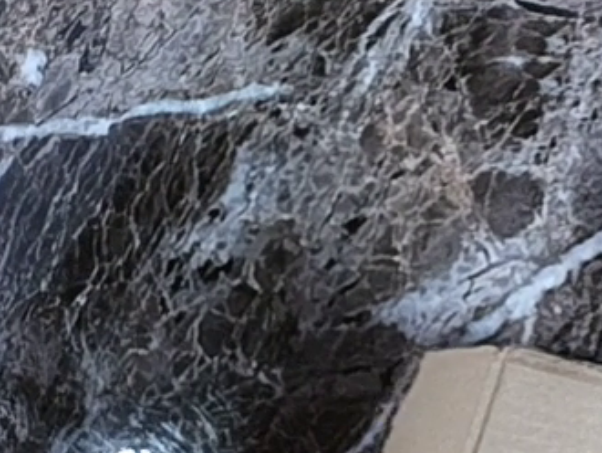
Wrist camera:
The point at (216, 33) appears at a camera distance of 5.5 in.
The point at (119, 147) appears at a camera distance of 5.5 in.
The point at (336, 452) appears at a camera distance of 5.3 in.
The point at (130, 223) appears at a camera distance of 5.4 in.
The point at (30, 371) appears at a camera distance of 5.4 in.
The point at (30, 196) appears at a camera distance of 5.5 in.
